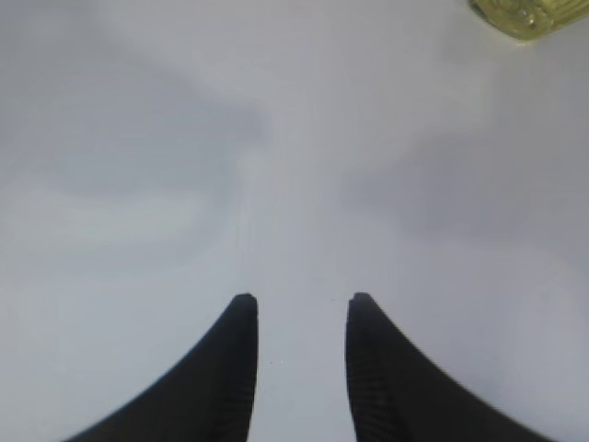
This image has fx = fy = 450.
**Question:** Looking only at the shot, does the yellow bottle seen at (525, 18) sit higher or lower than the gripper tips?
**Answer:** The yellow bottle seen at (525, 18) is higher in the shot.

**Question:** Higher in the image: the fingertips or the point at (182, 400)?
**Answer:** The fingertips are higher in the image.

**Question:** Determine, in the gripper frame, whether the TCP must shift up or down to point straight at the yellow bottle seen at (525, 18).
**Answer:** It's up.

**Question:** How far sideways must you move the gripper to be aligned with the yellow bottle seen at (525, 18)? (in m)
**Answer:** Something like 0.134 metres right.

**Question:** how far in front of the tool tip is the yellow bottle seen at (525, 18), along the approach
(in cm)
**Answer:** Approximately 19.4 centimetres.

